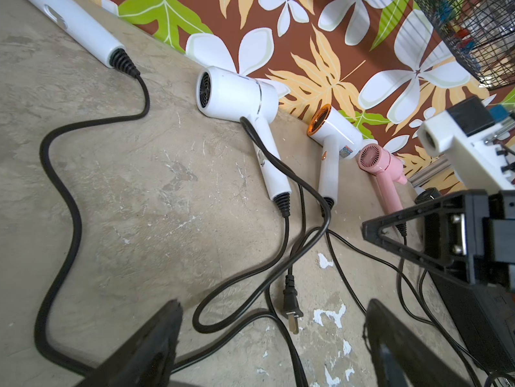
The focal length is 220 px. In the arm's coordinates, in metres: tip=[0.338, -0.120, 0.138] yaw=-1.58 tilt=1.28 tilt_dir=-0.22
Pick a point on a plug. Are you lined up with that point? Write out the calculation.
Plug: at (290, 303)
Going straight down, the gripper lands at: (189, 354)
Offset right in the image ≈ 0.085 m
Offset up in the image ≈ 0.044 m
Image right, in the arm's axes = (cos(yaw), sin(yaw)) = (cos(-1.58), sin(-1.58)) = (-0.009, -1.000)
Image up, in the arm's axes = (-sin(yaw), cos(yaw)) = (1.000, -0.009)
Move = offset right * image right + offset up * image up = 0.085 * (-0.009, -1.000) + 0.044 * (1.000, -0.009) = (0.043, -0.085) m
Goal = tip + move = (0.338, -0.120) + (0.043, -0.085) = (0.381, -0.205) m
Distance to move = sqrt(0.043^2 + (-0.085)^2) = 0.095 m
Lined up (within 0.02 m)? 0.095 >= 0.02, so no
